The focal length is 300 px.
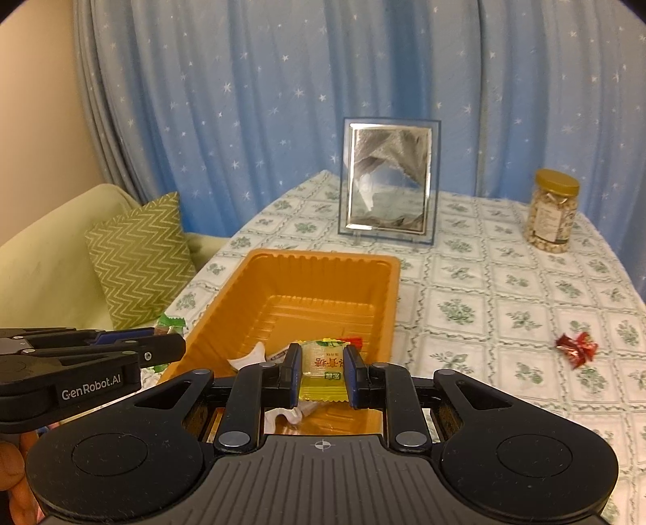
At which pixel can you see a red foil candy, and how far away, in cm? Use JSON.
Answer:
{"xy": [575, 347], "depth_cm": 27.5}

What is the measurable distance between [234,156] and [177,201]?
24.3 cm

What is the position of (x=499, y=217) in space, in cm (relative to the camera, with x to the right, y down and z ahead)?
(39.1, -13.7, 57.6)

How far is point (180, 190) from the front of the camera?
42.29 inches

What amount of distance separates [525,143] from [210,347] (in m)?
0.847

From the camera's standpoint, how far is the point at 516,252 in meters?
0.468

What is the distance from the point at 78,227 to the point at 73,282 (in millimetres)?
205

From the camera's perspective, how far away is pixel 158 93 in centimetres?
82.7

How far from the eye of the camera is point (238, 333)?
373mm

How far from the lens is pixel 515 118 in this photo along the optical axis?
1.916ft

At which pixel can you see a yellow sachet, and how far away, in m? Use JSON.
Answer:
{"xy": [323, 374], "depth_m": 0.125}

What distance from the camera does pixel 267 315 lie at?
0.417 meters

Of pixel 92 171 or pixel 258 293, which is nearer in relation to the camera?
pixel 258 293

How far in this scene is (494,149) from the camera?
0.619m

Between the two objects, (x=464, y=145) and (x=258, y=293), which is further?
(x=464, y=145)

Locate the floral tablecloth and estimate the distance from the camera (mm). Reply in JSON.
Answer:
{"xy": [505, 323], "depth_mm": 348}

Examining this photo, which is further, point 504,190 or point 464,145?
point 504,190

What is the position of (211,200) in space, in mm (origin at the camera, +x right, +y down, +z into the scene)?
(-438, -311, 1108)

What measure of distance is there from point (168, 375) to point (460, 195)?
2.383 feet

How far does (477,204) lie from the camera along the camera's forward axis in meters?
0.637

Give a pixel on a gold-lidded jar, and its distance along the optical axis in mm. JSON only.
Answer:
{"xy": [553, 209], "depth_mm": 413}
